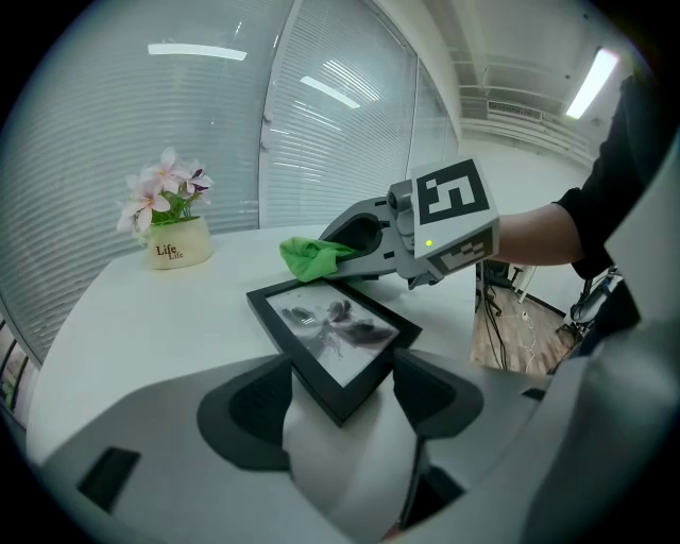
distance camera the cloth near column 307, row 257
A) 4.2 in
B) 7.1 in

B

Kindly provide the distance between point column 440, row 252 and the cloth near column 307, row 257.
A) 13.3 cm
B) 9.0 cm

A

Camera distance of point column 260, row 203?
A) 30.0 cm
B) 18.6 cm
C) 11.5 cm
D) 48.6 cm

D

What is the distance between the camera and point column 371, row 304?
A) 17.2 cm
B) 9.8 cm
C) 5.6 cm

A

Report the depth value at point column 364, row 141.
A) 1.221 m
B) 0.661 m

B

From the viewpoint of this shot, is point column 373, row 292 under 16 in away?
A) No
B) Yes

B

